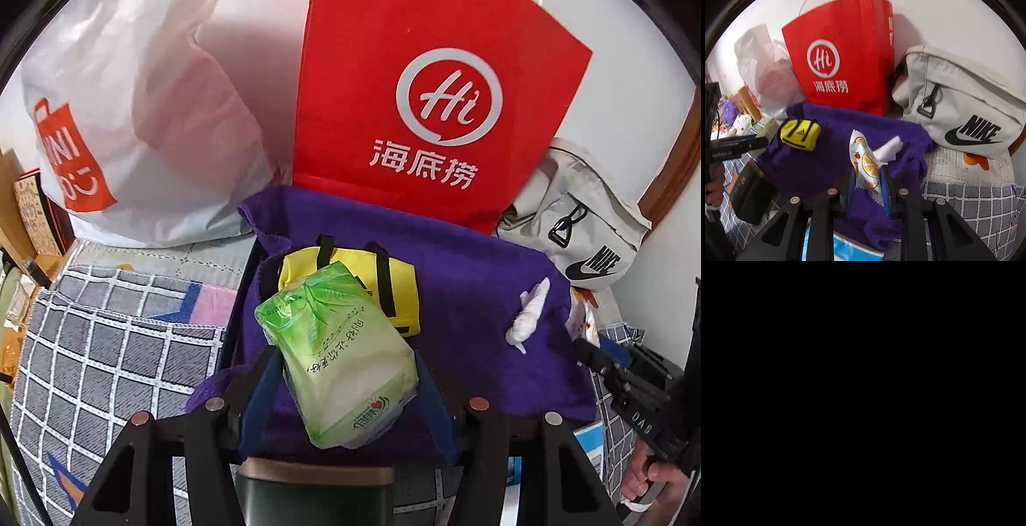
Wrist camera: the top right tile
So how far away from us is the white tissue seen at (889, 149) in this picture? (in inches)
It's about 7.5 inches away.

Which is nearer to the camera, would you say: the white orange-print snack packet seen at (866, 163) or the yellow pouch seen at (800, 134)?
I'd say the white orange-print snack packet.

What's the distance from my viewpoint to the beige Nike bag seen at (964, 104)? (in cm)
15.0 centimetres from the camera.

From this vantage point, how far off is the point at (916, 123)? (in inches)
8.6 inches.

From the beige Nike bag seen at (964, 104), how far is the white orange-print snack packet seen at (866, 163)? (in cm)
Estimated: 17.8 centimetres.

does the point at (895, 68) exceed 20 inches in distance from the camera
no

